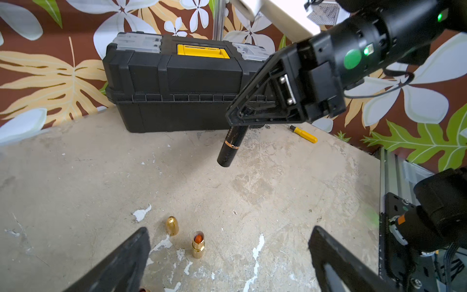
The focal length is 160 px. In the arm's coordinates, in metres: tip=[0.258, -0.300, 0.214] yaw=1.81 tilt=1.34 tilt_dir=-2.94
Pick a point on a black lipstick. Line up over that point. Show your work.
Black lipstick: at (231, 146)
Where the gripper would land: below the image
Error right in the image ≈ 0.005 m
Error up in the image ≈ 0.113 m
Image right, in the arm's axes = (cos(yaw), sin(yaw)) = (cos(1.81), sin(1.81)) = (-0.237, 0.972)
Image up, in the arm's axes = (-sin(yaw), cos(yaw)) = (-0.972, -0.237)
Move = error right × image right + error up × image up = 0.005 × (-0.237, 0.972) + 0.113 × (-0.972, -0.237) = (-0.111, -0.022) m
New position = tip + move = (0.258, -0.300) + (-0.111, -0.022) = (0.147, -0.322) m
Distance to move = √((-0.111)² + (-0.022)²) = 0.113 m
Already lined up (within 0.02 m)? 0.113 ≥ 0.02, so no
